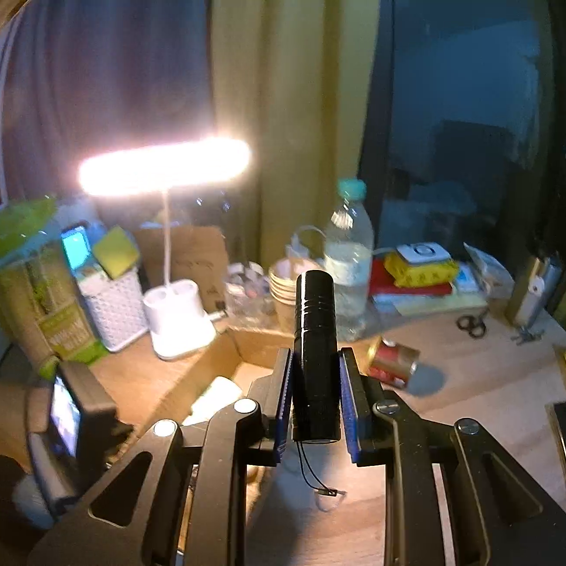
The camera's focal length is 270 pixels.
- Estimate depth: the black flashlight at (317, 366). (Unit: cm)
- 11.3 cm.
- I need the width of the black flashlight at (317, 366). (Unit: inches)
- 0.8 in.
